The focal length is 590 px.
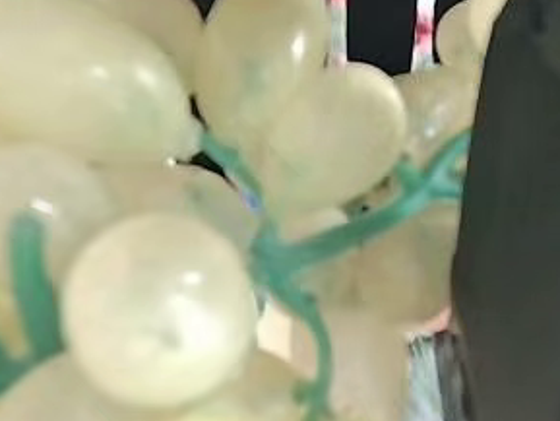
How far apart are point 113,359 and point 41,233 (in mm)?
20

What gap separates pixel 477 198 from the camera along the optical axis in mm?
65

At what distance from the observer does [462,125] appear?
8.4 centimetres

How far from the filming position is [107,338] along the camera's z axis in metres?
0.063

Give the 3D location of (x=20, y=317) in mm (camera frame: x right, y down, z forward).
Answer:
(-31, 13, 75)

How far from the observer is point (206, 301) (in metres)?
0.065

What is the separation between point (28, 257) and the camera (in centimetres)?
7.3

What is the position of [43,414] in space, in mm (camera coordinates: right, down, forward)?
(-26, 22, 69)

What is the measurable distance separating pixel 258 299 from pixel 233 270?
1.3 centimetres

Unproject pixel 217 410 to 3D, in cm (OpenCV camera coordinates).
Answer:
(-0.7, 2.3, 7.1)

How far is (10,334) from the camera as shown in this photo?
0.250 ft

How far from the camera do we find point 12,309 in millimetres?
76

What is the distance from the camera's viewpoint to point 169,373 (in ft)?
0.211

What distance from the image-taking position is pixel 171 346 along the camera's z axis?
2.51 inches
